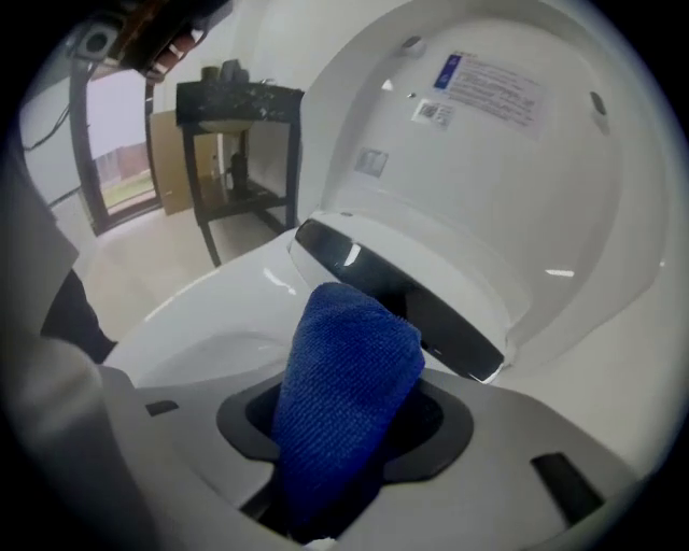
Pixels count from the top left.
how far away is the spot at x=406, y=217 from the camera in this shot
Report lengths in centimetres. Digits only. 22.0
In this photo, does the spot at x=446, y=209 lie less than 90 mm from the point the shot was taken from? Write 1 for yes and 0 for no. 0
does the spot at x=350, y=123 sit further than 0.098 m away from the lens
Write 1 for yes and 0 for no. 1
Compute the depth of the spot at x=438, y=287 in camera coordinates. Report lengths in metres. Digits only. 0.169
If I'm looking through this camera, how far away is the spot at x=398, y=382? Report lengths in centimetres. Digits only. 6.1
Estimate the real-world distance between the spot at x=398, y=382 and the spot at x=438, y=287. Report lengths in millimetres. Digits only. 139
